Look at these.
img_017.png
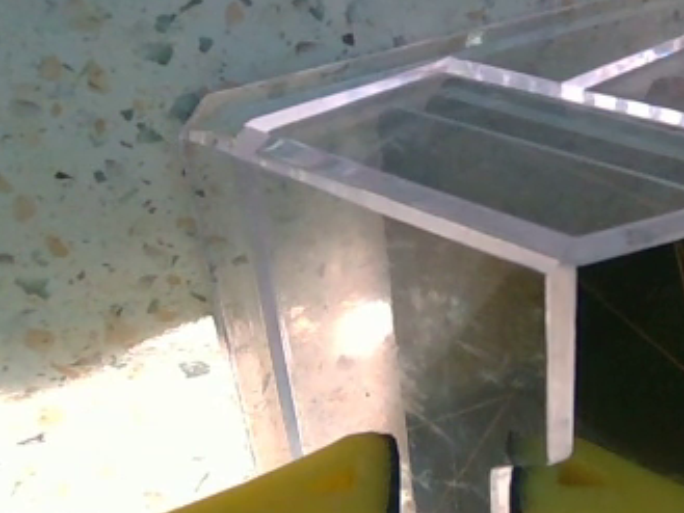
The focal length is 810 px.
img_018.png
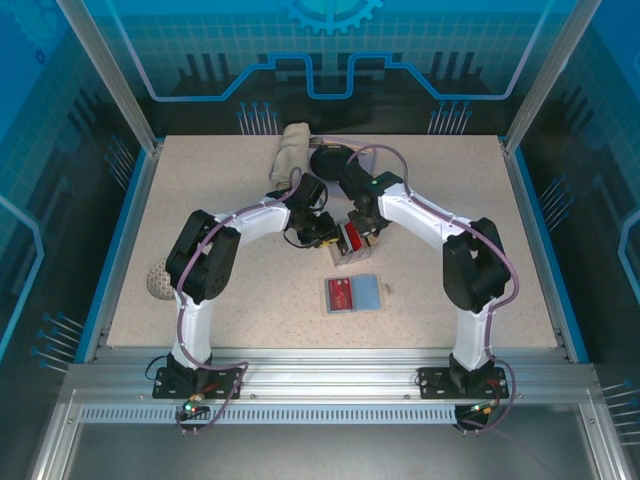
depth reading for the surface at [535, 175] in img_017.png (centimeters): 7.6
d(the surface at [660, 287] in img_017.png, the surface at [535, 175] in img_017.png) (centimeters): 2.2
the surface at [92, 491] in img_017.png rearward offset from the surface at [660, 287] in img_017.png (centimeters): 2.5
